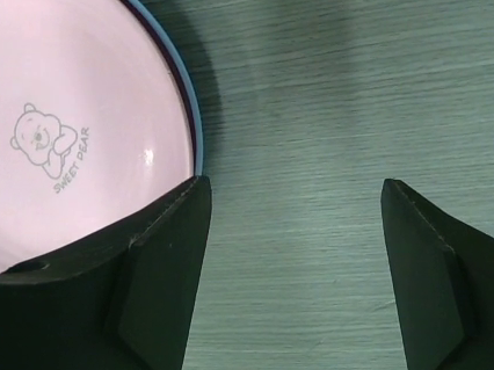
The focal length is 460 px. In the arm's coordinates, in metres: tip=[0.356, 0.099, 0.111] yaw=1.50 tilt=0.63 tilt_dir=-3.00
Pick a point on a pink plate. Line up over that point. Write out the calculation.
Pink plate: at (59, 125)
Going straight down, the gripper lands at: (324, 122)
Offset right in the image ≈ -0.142 m
Offset up in the image ≈ -0.003 m
Image right, in the arm's axes = (cos(yaw), sin(yaw)) = (cos(1.50), sin(1.50)) = (0.071, 0.997)
Image up, in the arm's axes = (-sin(yaw), cos(yaw)) = (-0.997, 0.071)
Move = offset right × image right + offset up × image up = -0.142 × (0.071, 0.997) + (-0.003) × (-0.997, 0.071) = (-0.007, -0.142) m
Goal = tip + move = (0.356, 0.099) + (-0.007, -0.142) = (0.349, -0.043) m
Distance to move = √((-0.007)² + (-0.142)²) = 0.142 m
Already lined up (within 0.02 m)? 0.142 ≥ 0.02, so no
